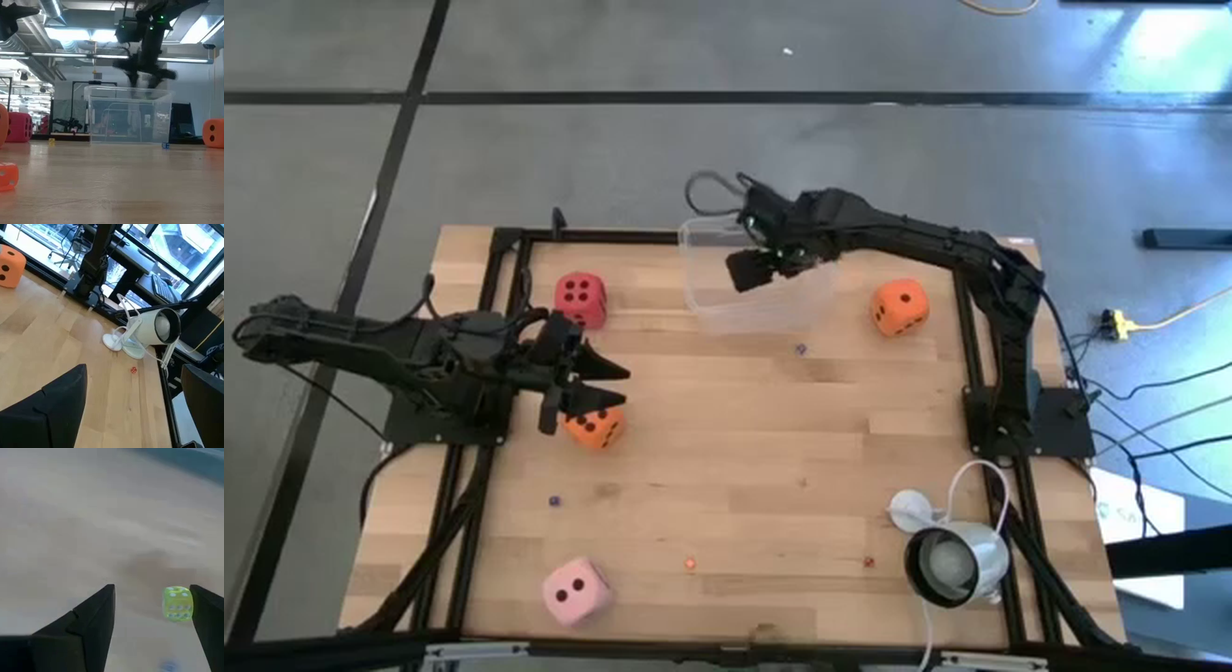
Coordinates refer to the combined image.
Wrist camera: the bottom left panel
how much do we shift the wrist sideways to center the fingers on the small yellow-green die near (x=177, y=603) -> Maybe 1.1 cm right.
